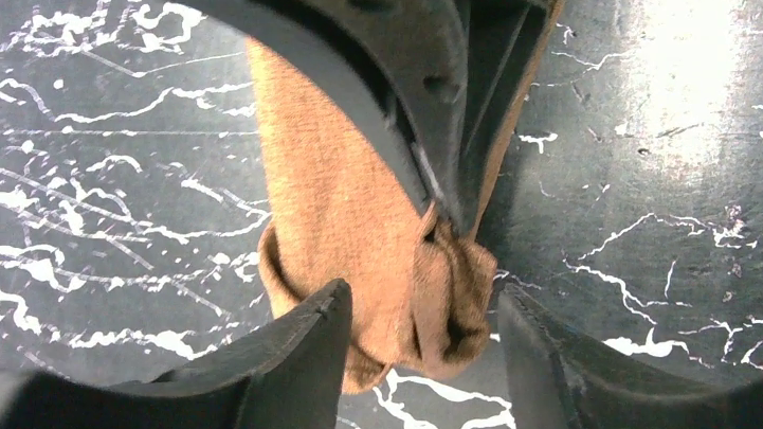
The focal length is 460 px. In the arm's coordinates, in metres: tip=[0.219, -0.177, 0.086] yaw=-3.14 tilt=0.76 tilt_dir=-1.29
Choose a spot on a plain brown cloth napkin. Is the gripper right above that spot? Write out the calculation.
Plain brown cloth napkin: pixel (346, 231)
Going straight down, the gripper lands at: (425, 286)
Gap right in the image ≈ -0.055 m
Gap up in the image ≈ 0.007 m
Image right, in the arm's axes = (cos(yaw), sin(yaw)) = (cos(-3.14), sin(-3.14)) = (-1.000, -0.002)
Image up, in the arm's axes = (-sin(yaw), cos(yaw)) = (0.002, -1.000)
Move = gap right × image right + gap up × image up = -0.055 × (-1.000, -0.002) + 0.007 × (0.002, -1.000) = (0.055, -0.007) m
Target = tip + move = (0.219, -0.177) + (0.055, -0.007) = (0.274, -0.184) m
Length of the move = √(0.055² + (-0.007)²) = 0.055 m
Lined up (within 0.02 m)? 0.055 ≥ 0.02, so no
